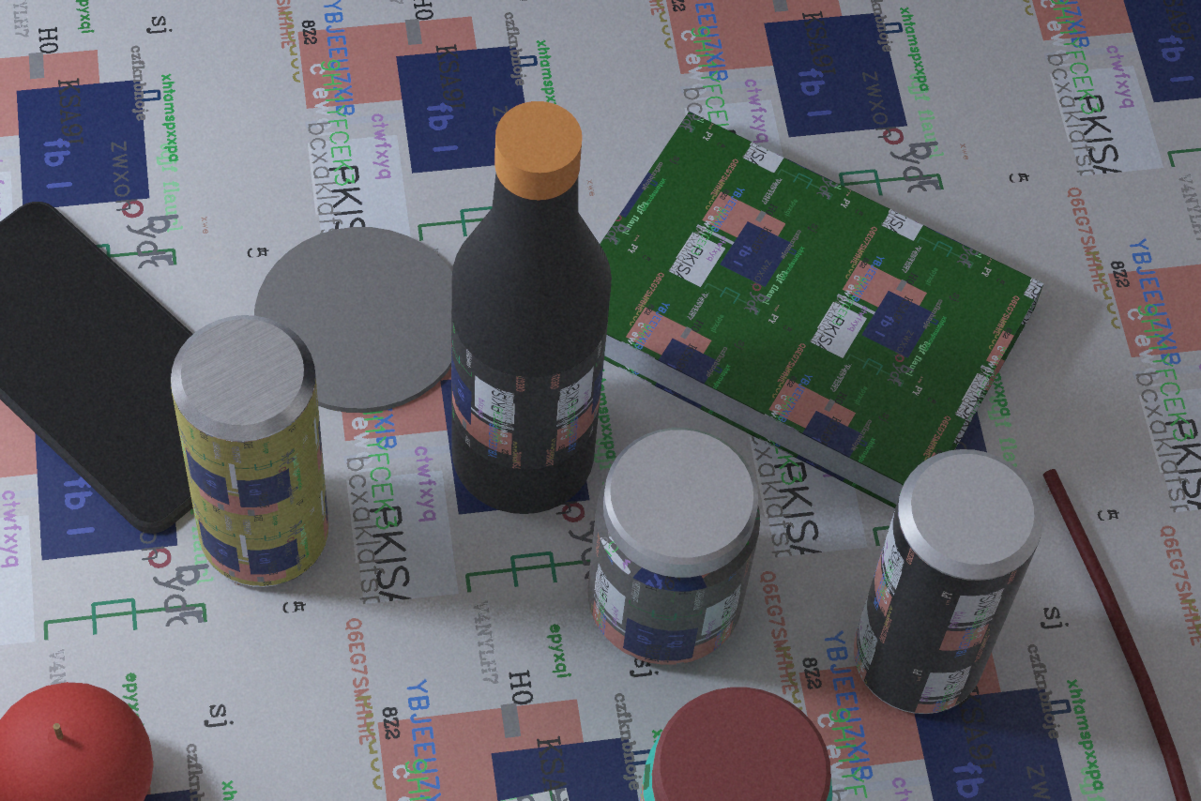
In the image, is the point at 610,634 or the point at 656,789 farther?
the point at 610,634

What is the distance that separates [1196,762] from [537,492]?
0.286 meters

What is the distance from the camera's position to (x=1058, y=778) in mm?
1078

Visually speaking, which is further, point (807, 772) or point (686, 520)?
point (686, 520)

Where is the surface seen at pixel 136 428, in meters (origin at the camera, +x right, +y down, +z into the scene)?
(-0.193, 0.011, 1.124)

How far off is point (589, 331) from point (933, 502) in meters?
0.142

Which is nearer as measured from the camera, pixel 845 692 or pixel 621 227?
pixel 845 692

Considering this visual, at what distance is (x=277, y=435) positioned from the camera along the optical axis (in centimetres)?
99.2

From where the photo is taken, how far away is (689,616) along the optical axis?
104.7cm

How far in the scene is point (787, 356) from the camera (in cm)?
114.0

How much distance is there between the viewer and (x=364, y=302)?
116.4 centimetres

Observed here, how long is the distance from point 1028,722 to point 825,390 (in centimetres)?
16.1

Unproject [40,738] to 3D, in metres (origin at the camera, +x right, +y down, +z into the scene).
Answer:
(-0.207, 0.125, 1.004)

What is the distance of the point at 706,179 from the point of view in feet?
3.875

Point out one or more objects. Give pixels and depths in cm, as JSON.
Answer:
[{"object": "jar", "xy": [673, 546], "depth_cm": 101.3}, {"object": "book", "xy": [805, 309], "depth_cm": 115.1}]

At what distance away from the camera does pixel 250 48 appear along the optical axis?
1231 mm

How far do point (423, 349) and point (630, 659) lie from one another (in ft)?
0.542

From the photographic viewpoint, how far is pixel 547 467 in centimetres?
109.0
